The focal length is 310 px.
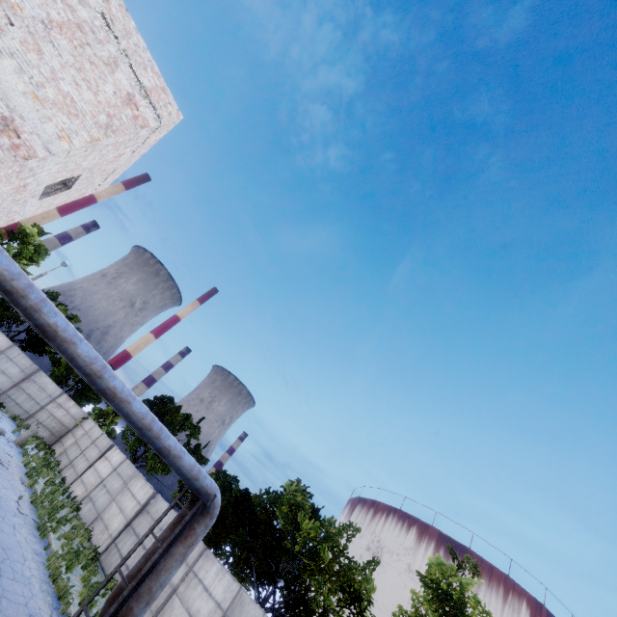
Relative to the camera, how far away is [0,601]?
27.7 feet

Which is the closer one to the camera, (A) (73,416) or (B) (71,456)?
(B) (71,456)

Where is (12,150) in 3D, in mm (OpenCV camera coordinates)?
(-7710, -4099, 8023)

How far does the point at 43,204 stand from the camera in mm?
14797

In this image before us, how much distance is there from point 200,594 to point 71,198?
1983 centimetres

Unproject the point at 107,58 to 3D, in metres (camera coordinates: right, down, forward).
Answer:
(-6.19, -7.70, 9.50)

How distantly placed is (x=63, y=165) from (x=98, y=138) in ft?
6.11

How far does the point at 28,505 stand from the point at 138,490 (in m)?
5.45

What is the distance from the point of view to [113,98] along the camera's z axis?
9.63 m

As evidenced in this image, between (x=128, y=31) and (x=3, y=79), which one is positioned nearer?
(x=3, y=79)

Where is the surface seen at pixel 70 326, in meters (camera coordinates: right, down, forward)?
(-5.64, 0.42, 7.33)

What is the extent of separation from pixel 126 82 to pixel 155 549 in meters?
14.9

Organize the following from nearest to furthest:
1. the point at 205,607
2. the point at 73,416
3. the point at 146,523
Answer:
the point at 205,607 → the point at 146,523 → the point at 73,416

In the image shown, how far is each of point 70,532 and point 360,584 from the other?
1440 centimetres

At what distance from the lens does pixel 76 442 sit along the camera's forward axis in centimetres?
2683

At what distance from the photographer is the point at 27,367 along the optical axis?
27.1 meters

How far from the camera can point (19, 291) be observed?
659cm

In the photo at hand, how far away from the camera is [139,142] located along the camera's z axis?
11695 millimetres

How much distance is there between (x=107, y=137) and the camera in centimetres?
955

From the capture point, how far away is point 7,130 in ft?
26.1

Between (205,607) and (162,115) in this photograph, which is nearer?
(162,115)

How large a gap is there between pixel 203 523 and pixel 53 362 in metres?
32.8

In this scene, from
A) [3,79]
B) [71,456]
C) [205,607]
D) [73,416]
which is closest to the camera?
[3,79]
